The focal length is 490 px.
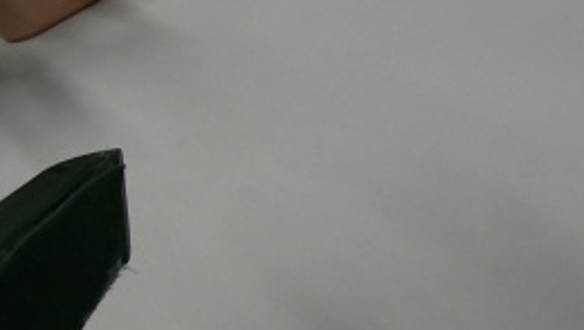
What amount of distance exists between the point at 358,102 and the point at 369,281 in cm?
9.9

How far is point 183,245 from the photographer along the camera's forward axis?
215 millimetres

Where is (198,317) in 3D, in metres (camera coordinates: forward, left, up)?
(0.190, 0.035, -0.057)

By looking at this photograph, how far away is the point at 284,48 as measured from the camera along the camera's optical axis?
295 millimetres

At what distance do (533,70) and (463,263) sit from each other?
0.110 metres

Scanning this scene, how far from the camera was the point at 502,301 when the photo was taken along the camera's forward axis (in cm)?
16.1

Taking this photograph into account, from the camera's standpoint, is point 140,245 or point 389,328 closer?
point 389,328

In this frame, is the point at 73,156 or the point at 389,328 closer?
the point at 389,328

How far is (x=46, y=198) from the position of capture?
71 mm

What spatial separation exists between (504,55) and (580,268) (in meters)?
0.119

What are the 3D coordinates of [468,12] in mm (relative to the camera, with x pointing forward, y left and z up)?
(269, -101, 88)

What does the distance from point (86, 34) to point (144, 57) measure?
81 millimetres

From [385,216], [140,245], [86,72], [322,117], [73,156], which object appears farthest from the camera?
[86,72]

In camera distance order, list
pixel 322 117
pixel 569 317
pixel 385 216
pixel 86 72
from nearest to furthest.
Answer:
1. pixel 569 317
2. pixel 385 216
3. pixel 322 117
4. pixel 86 72

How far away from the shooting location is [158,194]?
0.786ft

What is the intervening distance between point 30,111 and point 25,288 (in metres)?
0.299

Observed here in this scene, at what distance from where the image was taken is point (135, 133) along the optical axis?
27.8cm

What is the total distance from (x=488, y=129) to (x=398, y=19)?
0.105m

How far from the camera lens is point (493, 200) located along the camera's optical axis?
0.186 meters

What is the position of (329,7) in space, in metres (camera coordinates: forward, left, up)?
(0.312, -0.025, 0.103)

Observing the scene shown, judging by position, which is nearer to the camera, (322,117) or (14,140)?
(322,117)

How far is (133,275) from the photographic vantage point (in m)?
0.212

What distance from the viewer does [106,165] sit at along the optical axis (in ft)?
0.265
